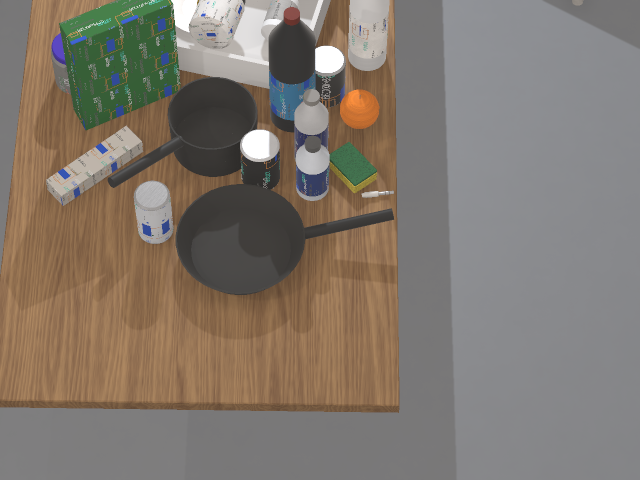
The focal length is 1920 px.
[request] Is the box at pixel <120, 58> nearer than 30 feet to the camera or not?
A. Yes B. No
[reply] A
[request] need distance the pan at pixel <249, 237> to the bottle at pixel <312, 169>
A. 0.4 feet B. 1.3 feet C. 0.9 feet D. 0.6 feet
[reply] D
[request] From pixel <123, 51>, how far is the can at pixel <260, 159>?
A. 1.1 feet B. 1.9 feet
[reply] A
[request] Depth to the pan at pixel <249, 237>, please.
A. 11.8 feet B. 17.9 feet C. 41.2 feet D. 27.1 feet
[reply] A
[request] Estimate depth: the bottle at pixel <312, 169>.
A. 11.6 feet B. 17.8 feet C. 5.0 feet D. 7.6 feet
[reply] A
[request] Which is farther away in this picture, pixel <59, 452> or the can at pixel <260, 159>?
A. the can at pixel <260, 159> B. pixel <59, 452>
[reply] B
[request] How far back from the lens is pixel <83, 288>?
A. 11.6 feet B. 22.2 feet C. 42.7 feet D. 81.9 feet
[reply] A
